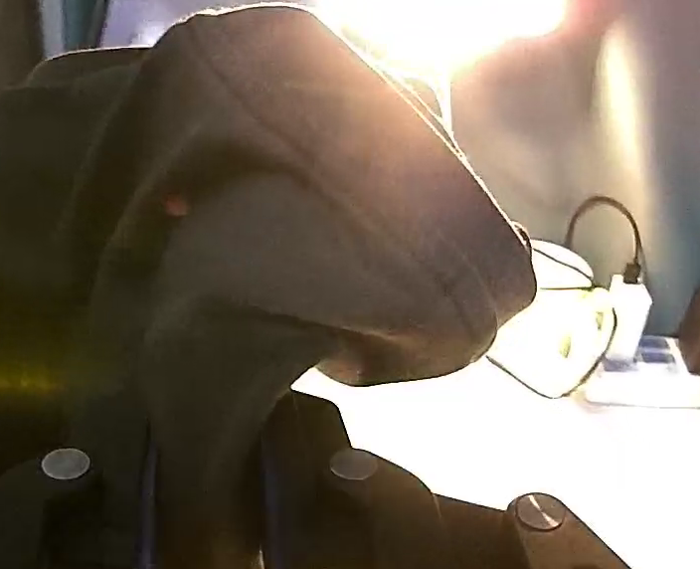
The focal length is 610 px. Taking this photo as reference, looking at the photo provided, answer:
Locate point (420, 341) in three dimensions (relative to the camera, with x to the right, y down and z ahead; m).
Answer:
(0.012, 0.010, 0.107)

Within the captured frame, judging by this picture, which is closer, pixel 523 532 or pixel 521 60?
pixel 523 532

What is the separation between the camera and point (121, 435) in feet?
0.295

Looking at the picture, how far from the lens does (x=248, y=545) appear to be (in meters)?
0.097

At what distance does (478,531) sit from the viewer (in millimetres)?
79

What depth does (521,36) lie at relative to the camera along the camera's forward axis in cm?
43.3

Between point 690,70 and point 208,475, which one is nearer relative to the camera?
point 208,475

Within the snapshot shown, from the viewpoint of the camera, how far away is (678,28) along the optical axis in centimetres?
36.4

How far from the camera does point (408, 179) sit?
96 millimetres

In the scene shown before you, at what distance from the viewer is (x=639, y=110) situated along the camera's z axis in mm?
414

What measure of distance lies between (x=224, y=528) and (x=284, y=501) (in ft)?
0.063

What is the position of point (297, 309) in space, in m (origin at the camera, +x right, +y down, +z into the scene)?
(-0.008, 0.004, 0.098)

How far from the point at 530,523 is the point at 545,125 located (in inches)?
17.94

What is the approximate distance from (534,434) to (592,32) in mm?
296

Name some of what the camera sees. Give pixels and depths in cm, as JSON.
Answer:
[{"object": "white table", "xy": [658, 489], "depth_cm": 39.4}]

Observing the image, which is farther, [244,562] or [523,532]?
[244,562]

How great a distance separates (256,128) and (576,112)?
1.418 ft

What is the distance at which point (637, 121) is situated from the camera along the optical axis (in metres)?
0.421
